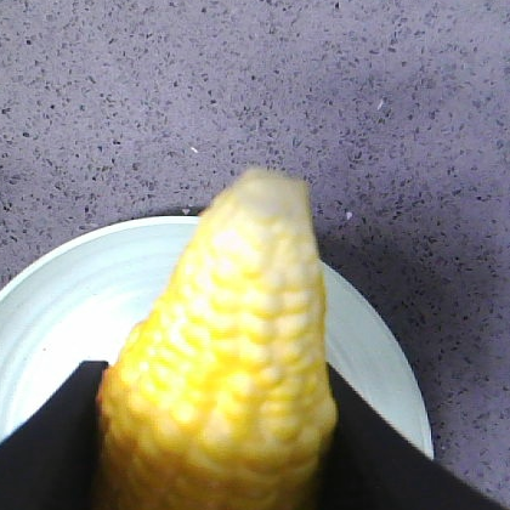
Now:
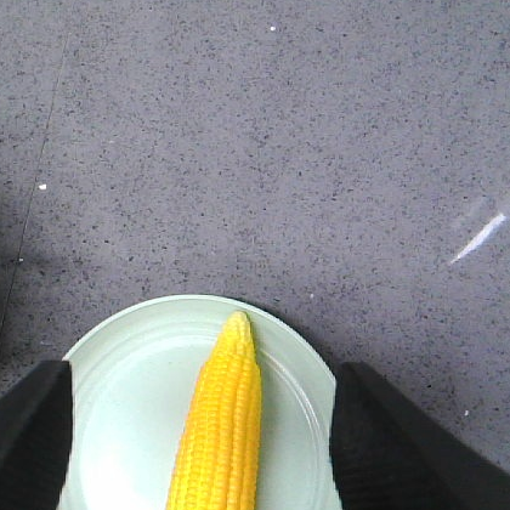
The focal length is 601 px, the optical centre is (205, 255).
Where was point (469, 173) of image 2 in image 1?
out of view
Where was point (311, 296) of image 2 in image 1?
[347, 217]
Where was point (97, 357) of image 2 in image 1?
[15, 328]
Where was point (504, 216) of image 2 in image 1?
out of view
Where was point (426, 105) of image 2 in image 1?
out of view
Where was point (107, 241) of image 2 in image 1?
[26, 133]
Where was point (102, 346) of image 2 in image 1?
[20, 312]
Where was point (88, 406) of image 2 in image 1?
[8, 397]
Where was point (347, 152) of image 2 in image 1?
out of view
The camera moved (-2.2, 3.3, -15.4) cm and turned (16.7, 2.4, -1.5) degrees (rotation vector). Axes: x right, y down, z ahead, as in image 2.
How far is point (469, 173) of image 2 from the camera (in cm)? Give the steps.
In image 1: out of view, so can't triangulate
Estimated depth ≈ 45.0 cm
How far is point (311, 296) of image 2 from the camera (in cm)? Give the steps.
In image 1: (347, 217)
Lens distortion: small
Corrected for the turn = (347, 217) rotated by (-16.7, -2.4, 1.5) degrees = (322, 398)
Disparity in y = 398 − 296 = 102 px
Pixels from centre = 398 − 255 = 143 px
Depth = (focal length × move down − pixels from centre × move ahead) / disparity = (601 × 3.3 − 143 × (-15.4)) / 102 = (1983.3 − (-2202.2)) / 102 = 4185.5 / 102 = 41.0 cm
